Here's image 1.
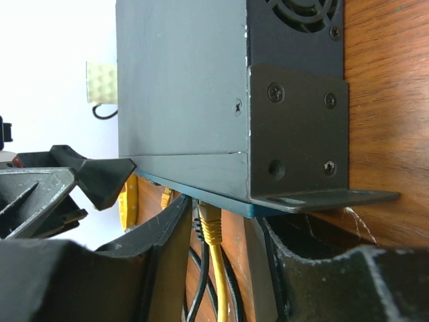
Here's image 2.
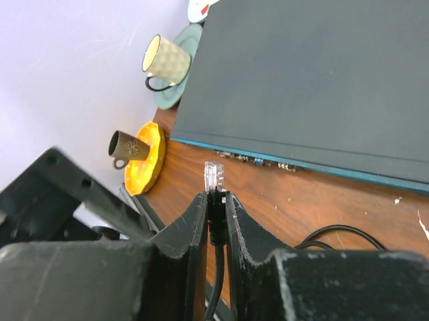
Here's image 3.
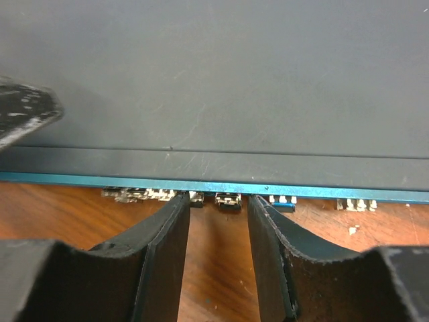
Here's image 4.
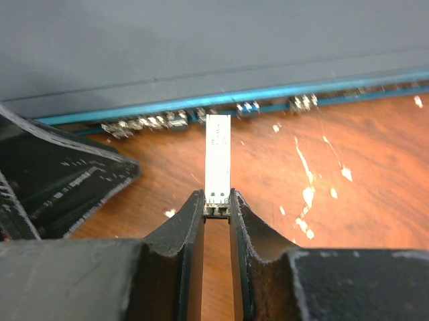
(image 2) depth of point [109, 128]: 0.70 metres.
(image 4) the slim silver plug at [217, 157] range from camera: 0.14 metres.
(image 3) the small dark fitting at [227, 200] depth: 0.14 metres.
